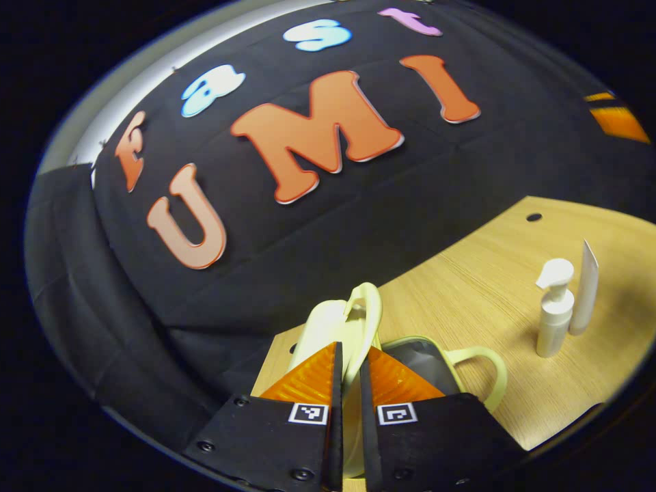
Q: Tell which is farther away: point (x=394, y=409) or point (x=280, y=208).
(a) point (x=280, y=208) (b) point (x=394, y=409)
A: (a)
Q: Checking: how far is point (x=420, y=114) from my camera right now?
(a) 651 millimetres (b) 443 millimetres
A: (b)
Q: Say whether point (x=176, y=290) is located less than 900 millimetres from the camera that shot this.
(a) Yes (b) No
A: (a)
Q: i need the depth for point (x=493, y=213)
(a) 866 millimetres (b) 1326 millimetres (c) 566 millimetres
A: (c)
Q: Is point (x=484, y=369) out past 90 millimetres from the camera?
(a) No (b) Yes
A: (b)
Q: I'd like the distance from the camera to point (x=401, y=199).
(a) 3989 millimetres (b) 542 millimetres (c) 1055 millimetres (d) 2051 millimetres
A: (b)
